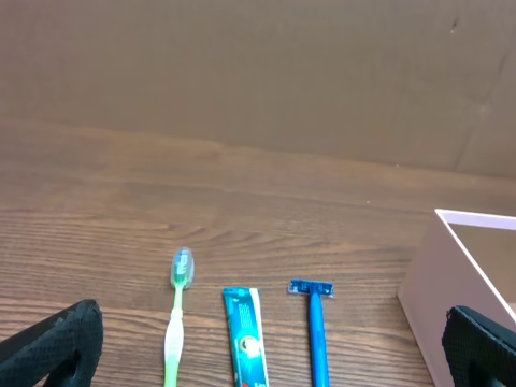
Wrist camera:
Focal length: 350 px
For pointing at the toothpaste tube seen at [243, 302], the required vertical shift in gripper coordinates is down.
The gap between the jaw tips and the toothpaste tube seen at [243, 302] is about 0.21 m.
